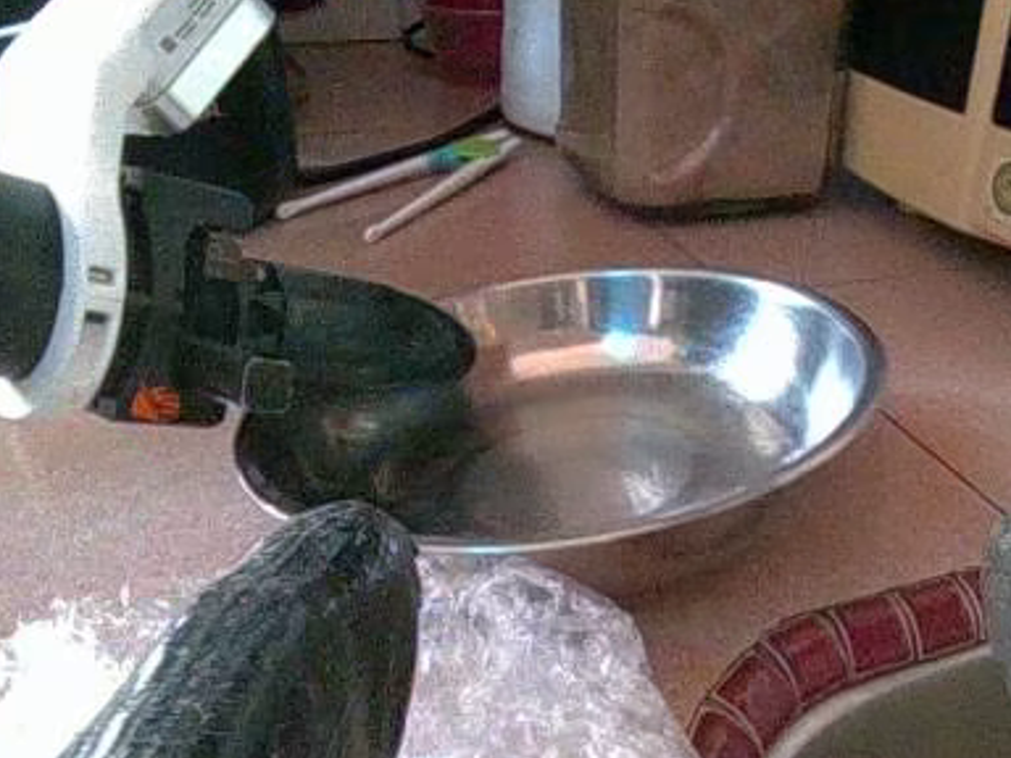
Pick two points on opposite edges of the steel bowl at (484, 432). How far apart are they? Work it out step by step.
Actual span ≈ 15.1 cm
Opposite edges: (238, 432), (854, 432)
Span in the image = 854 − 238 = 616 px
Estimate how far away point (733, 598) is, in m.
0.263
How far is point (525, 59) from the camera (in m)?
0.575
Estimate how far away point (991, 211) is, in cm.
41.3
